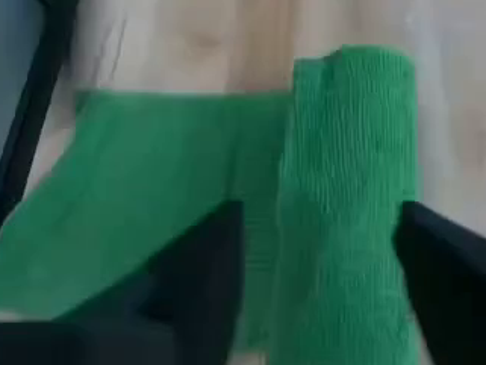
Operator: Is the green bandage at x=338, y=211 at a distance of less than 4in from the tips of the gripper fingers?
Robot: Yes
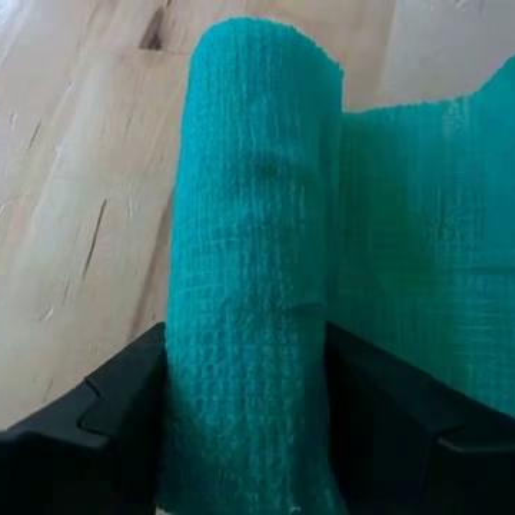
Operator: Is the loose sheet at x=507, y=245 at a distance of less than 1in from the tips of the gripper fingers?
Robot: No
